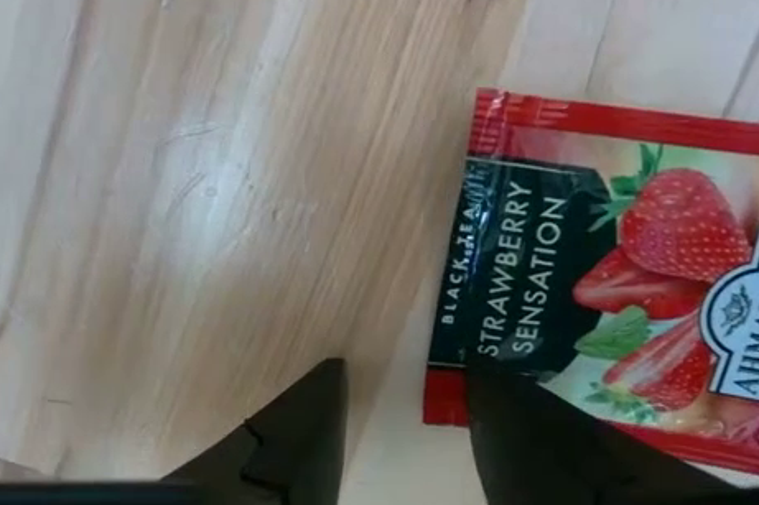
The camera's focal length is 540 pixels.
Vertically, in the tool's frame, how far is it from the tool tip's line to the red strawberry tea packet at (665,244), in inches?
1.3 inches up
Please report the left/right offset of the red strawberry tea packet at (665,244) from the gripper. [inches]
1.5 inches to the right
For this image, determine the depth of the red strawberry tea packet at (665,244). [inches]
3.4 inches
